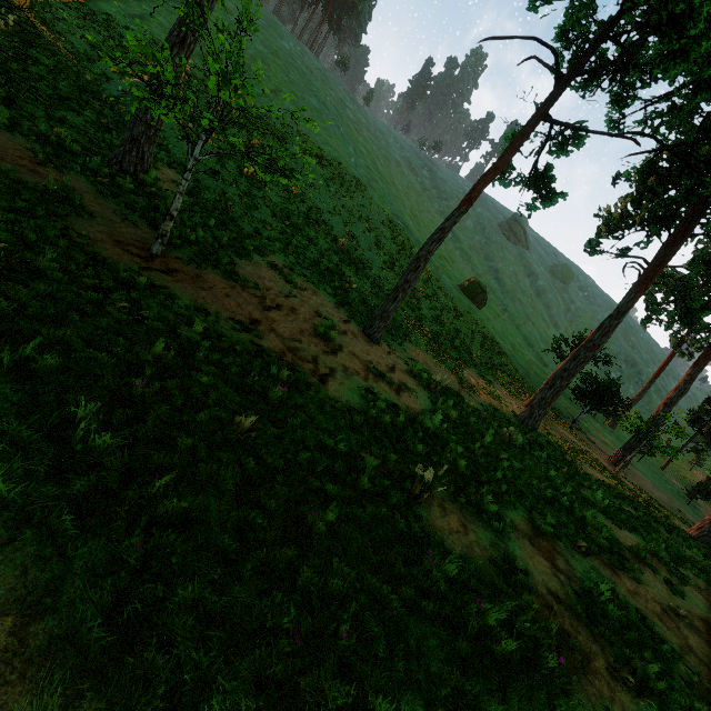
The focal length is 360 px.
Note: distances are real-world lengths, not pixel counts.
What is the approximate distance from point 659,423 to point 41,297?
31.9 meters

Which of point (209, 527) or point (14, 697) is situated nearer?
point (14, 697)

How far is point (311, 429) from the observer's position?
5797 mm

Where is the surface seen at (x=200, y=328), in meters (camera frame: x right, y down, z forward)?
(-2.61, -0.46, 5.98)

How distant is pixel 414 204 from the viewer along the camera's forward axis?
66.7m

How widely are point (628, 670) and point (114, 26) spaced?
134ft

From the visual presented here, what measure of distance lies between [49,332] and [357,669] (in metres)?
4.94

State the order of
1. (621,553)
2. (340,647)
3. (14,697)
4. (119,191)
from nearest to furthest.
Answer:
1. (14,697)
2. (340,647)
3. (621,553)
4. (119,191)

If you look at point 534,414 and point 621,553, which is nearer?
point 621,553

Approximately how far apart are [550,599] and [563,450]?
14793 millimetres

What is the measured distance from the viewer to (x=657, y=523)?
1662cm

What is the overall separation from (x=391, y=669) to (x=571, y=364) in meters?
17.5

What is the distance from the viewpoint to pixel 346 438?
6160mm

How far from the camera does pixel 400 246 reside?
32406mm

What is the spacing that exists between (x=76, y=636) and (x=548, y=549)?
304 inches

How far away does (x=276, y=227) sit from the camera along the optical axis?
1820 cm

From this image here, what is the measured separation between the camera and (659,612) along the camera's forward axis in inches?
288

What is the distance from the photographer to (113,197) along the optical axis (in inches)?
374

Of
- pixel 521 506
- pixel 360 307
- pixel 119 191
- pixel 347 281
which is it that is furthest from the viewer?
pixel 347 281

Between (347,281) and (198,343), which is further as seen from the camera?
(347,281)

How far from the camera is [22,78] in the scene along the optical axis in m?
12.1

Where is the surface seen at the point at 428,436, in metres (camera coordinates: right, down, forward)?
(1.69, 1.87, 8.27)

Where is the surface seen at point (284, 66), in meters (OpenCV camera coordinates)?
(-9.00, -36.94, 45.38)
